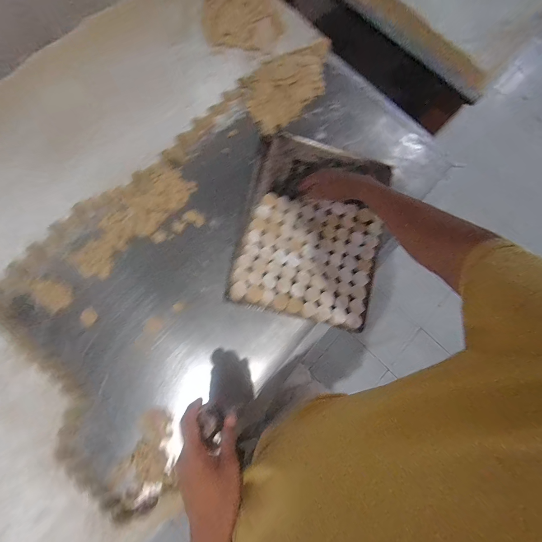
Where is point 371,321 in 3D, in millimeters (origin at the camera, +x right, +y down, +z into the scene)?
(219, 111, 558)

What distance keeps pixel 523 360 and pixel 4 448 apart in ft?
2.81

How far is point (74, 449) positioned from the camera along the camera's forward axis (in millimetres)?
482

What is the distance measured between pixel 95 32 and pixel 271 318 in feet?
2.79

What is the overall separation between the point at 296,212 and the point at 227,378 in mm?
396

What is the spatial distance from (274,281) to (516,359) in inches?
16.10

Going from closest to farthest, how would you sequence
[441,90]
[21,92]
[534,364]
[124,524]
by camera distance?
1. [534,364]
2. [124,524]
3. [21,92]
4. [441,90]

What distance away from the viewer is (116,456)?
50.1cm

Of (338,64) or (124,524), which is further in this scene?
(338,64)

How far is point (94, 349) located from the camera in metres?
0.54

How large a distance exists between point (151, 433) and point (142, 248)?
398 mm

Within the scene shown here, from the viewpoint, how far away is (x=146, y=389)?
548 mm

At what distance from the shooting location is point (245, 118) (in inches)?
26.96

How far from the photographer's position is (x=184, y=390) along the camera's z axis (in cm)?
55.8

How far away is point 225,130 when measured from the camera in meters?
0.68

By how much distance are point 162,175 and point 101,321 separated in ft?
1.22

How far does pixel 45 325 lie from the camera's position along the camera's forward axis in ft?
1.74

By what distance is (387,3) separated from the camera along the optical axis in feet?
2.90

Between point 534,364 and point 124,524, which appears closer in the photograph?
point 534,364

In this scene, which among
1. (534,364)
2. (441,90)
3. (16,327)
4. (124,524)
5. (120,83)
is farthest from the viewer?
(441,90)

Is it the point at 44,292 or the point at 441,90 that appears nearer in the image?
the point at 44,292

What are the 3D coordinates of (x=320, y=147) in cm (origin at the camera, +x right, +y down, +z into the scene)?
(13.3, -33.0, 68.4)

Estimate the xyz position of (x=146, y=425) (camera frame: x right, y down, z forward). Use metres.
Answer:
(-0.259, 0.320, 0.531)
